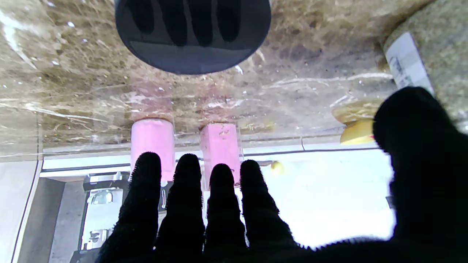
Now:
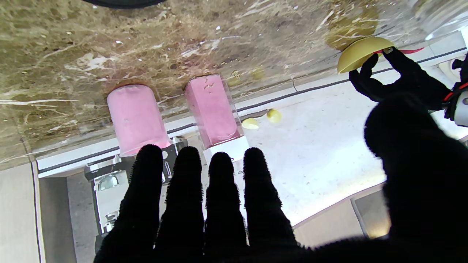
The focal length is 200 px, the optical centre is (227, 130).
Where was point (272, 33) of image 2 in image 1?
[290, 103]
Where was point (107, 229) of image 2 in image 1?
[87, 246]
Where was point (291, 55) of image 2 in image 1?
[303, 120]
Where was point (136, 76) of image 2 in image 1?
[163, 113]
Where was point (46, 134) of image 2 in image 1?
[65, 141]
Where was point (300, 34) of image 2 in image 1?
[315, 107]
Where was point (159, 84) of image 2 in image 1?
[181, 122]
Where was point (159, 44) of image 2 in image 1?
[192, 95]
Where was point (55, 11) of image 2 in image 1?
[123, 62]
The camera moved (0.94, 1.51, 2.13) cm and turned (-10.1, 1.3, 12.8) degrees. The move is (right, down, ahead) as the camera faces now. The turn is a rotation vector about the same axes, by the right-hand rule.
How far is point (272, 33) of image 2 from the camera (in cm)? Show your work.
In image 1: (290, 103)
Lens distortion: small
Corrected for the turn = (290, 103) rotated by (10.1, -1.3, -12.8) degrees = (276, 53)
Parallax in y = 53 − 33 = 20 px
Pixels from centre = 53 − 130 = -77 px
Depth = (focal length × move down − pixels from centre × move ahead) / parallax = (200 × 1.51 − (-77) × 2.13) / 20 = (302 − (-164.01)) / 20 = 466.01 / 20 = 23.3 cm
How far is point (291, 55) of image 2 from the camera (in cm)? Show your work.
In image 1: (303, 120)
Lens distortion: small
Corrected for the turn = (303, 120) rotated by (10.1, -1.3, -12.8) degrees = (292, 68)
Parallax in y = 68 − 55 = 13 px
Pixels from centre = 68 − 130 = -62 px
Depth = (focal length × move down − pixels from centre × move ahead) / parallax = (200 × 1.51 − (-62) × 2.13) / 13 = (302 − (-132.06)) / 13 = 434.06 / 13 = 33.4 cm
